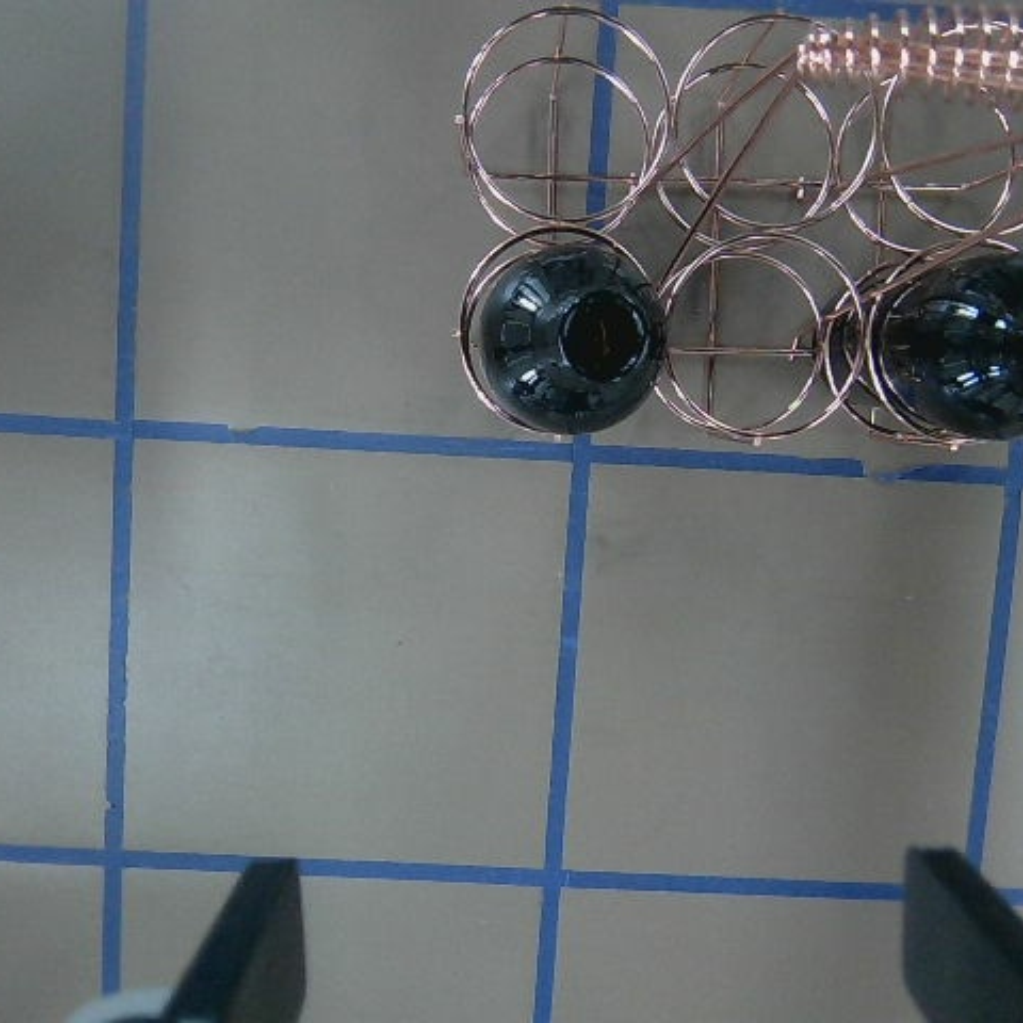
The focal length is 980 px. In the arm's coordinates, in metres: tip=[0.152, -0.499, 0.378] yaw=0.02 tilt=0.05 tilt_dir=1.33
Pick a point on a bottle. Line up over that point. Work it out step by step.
Bottle: pixel (572, 318)
Spot straight below the gripper: (538, 591)
Offset right in the picture ≈ 0.004 m
Offset up in the picture ≈ 0.107 m
Picture right, in the arm's axes = (cos(yaw), sin(yaw)) = (cos(0.02), sin(0.02)) = (1.000, 0.020)
Picture up, in the arm's axes = (-sin(yaw), cos(yaw)) = (-0.020, 1.000)
Move = offset right * picture right + offset up * picture up = 0.004 * (1.000, 0.020) + 0.107 * (-0.020, 1.000) = (0.002, 0.107) m
Goal = tip + move = (0.152, -0.499) + (0.002, 0.107) = (0.154, -0.392) m
Length of the move = sqrt(0.002^2 + 0.107^2) = 0.107 m
Lined up before the move (within 0.02 m)? 0.107 >= 0.02, so no
